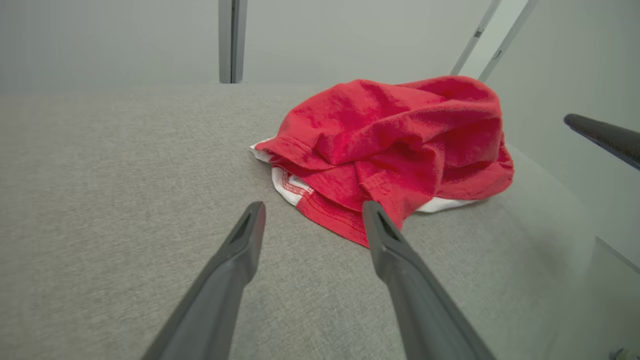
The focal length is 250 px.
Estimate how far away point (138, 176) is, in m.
0.19
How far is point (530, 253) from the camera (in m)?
0.27
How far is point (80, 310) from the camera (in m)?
0.12
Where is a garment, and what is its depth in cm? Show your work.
Location: (390, 135)
Edge pixels: (280, 194), (499, 106)
Span in the image = √((499 − 280)² + (194 − 106)²) = 236 px
Real span ≈ 20.5 cm
Depth = focal length × real span / span in the image = 250 × 20.5 / 236 = 21.7 cm
